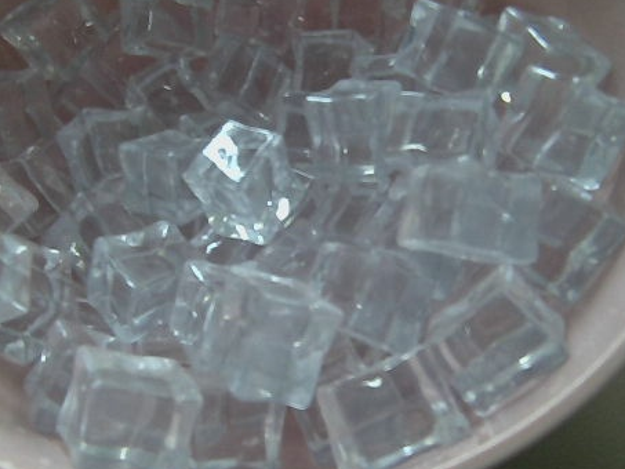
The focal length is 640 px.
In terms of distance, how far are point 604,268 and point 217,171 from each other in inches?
3.77

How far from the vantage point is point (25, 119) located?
185mm

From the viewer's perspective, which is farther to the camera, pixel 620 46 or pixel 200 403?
pixel 620 46

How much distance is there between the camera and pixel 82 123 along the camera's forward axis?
7.31 inches

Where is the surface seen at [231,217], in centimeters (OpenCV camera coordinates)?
(-2.2, -0.5, 17.2)

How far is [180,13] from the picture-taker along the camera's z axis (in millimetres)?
203

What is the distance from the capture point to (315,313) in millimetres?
146

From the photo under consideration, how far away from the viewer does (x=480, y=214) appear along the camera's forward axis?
5.78 inches

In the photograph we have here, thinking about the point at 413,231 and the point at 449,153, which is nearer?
the point at 413,231

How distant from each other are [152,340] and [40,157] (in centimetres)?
6.5

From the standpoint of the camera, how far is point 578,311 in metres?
0.14

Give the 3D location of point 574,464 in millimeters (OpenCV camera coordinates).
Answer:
(79, 70, 196)

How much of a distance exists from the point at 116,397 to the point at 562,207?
0.11 m

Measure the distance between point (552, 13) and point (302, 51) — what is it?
0.08 meters

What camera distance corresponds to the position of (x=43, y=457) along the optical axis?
12.1 cm

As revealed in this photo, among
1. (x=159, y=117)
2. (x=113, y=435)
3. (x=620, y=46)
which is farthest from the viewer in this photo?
(x=159, y=117)

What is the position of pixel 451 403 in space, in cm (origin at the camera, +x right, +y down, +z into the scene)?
(2.9, 3.5, 13.4)

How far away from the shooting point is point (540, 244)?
15.6cm

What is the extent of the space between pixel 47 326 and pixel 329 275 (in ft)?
0.24

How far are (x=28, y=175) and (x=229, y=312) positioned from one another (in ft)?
0.25

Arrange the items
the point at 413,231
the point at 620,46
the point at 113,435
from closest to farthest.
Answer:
the point at 113,435 → the point at 413,231 → the point at 620,46

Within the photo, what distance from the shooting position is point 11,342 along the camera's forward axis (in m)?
0.15

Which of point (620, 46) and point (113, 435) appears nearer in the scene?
point (113, 435)
